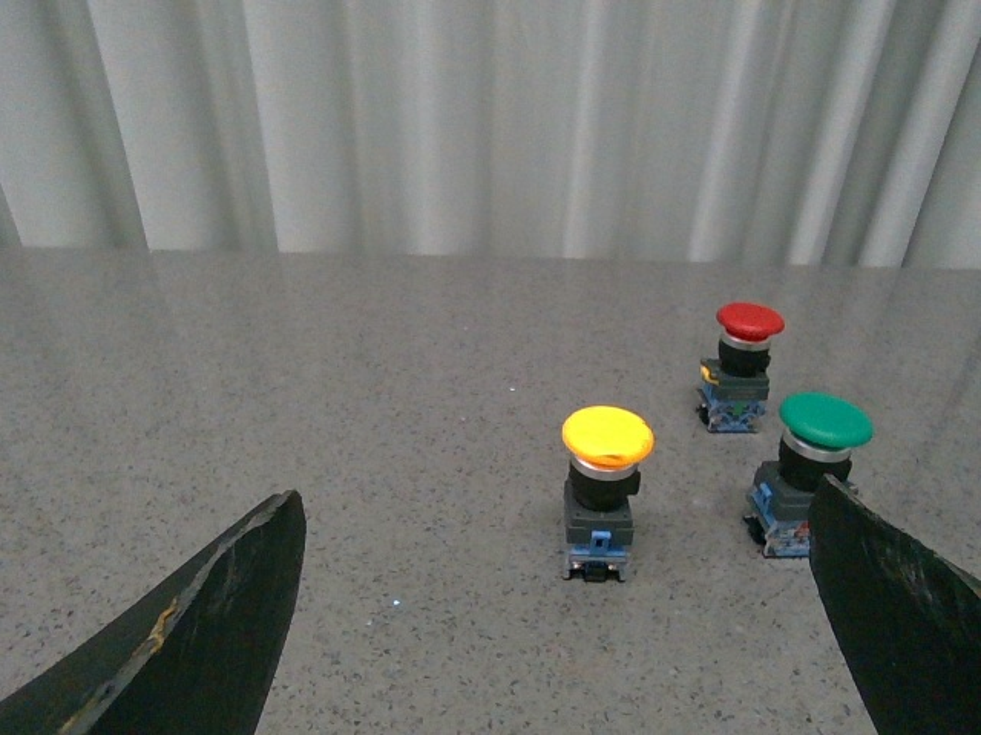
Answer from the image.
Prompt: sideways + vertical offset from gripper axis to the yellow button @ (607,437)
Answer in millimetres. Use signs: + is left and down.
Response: -41, 81

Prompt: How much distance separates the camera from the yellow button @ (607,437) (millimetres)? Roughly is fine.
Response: 256

